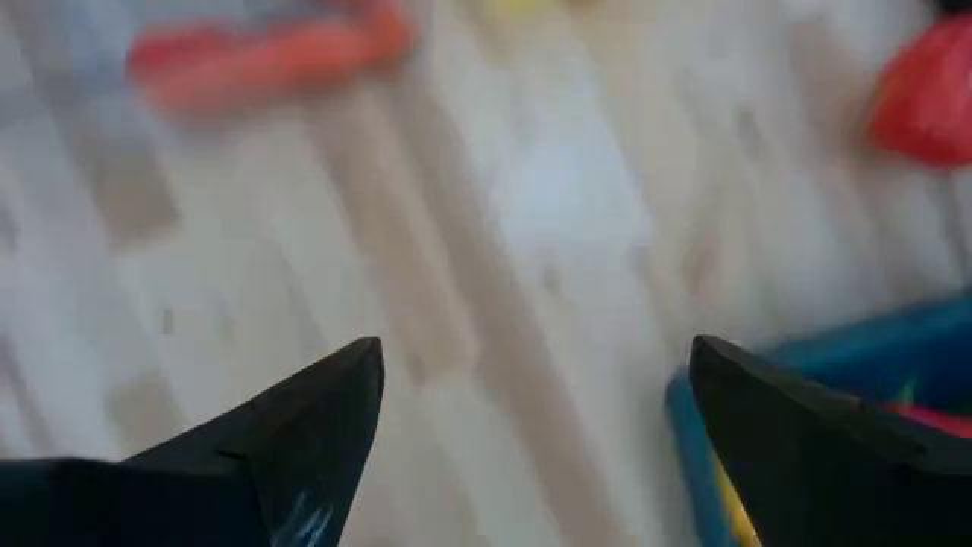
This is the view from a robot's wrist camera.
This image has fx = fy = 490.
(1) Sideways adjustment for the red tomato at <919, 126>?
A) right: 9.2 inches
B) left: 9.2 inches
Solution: A
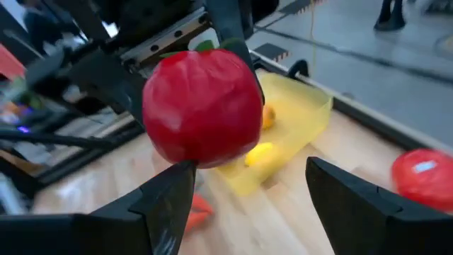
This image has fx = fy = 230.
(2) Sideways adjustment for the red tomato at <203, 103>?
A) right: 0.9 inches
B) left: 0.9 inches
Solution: B
